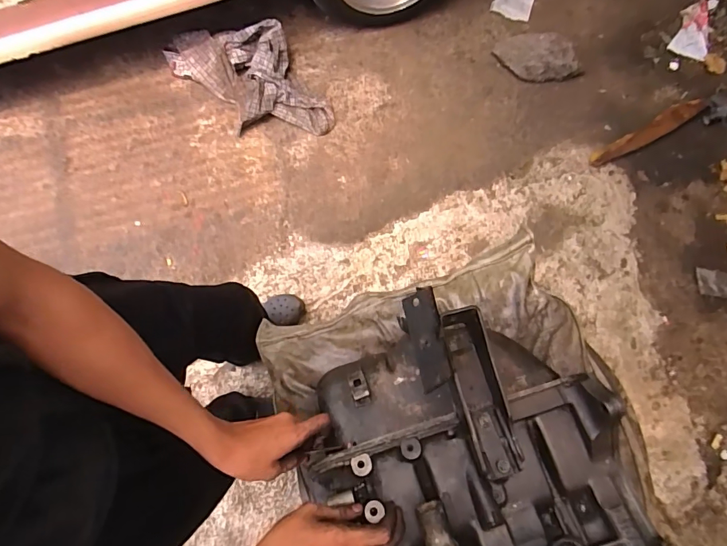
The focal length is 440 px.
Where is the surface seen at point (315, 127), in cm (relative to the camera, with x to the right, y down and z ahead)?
(-14.8, -45.0, 134.7)

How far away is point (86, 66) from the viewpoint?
1.373 m

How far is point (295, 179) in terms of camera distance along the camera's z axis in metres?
1.315

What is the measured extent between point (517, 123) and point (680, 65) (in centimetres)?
58.1

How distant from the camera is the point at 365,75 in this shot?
1390mm

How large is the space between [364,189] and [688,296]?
3.228 feet

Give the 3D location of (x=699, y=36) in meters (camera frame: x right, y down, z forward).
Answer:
(1.093, -0.770, 1.417)

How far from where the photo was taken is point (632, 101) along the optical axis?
53.74 inches

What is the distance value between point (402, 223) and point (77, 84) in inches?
43.49

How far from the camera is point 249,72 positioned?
51.63 inches

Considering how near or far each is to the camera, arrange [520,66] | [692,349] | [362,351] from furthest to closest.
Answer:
[520,66]
[692,349]
[362,351]

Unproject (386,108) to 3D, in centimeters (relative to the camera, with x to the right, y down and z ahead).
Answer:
(7.2, -51.9, 137.6)

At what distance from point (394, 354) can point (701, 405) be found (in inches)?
43.70

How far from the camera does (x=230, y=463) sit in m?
0.459

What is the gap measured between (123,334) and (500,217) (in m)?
1.152

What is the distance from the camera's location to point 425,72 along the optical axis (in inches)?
55.60

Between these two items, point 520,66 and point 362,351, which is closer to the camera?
point 362,351

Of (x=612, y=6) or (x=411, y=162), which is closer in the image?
(x=411, y=162)

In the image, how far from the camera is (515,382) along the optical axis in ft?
1.825

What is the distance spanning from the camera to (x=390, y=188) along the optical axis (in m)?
1.322

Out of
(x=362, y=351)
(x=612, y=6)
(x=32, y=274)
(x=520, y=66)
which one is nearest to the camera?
(x=32, y=274)

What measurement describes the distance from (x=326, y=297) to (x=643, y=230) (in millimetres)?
969

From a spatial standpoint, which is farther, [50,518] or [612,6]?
[612,6]
